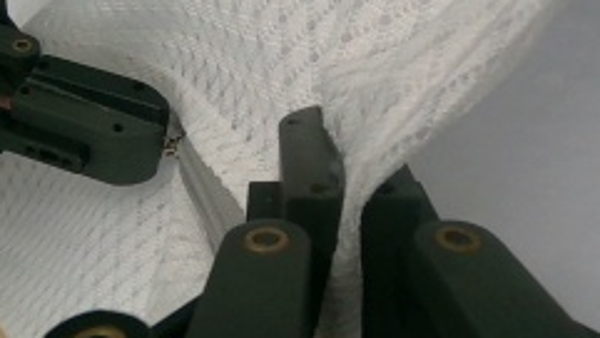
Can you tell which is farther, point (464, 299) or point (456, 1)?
point (456, 1)

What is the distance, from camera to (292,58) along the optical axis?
0.14 meters

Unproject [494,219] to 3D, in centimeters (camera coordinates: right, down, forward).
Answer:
(4.6, 1.2, 13.1)

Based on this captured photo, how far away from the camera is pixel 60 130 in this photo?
13.6 centimetres

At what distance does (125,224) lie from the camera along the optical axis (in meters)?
0.18

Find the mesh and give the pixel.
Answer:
[342,90]

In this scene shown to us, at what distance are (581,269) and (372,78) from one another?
0.06 metres

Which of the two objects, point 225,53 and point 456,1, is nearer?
point 456,1

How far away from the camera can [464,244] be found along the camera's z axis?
71mm

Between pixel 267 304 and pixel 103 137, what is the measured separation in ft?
0.30

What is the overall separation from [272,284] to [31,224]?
167 mm

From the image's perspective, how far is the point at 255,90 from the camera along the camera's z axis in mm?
150

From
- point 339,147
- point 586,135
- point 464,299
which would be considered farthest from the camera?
point 586,135

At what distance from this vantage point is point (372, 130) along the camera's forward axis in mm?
94

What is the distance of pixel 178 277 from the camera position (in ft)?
0.53

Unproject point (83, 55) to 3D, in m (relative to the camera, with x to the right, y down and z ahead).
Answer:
(-0.079, -0.041, 0.192)

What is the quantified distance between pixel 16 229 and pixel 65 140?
0.09 m

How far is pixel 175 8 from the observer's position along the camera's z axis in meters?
0.17
